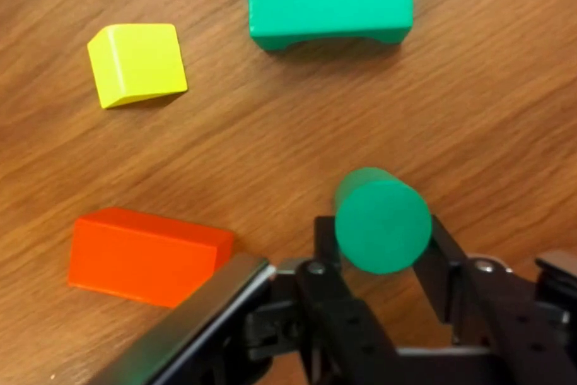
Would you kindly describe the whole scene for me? A black gripper has its fingers around a green cylinder above a wood-grain surface. A yellow block, an orange-red block and another green block, partly cut off by the top edge, are also in view.
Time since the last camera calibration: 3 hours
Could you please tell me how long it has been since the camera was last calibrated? It has been 3 hours since the last camera calibration.
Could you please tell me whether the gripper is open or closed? The gripper is partly open, with its fingers on either side of an object.
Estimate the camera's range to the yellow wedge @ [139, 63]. 7 in
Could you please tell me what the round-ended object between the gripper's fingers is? A green cylinder block
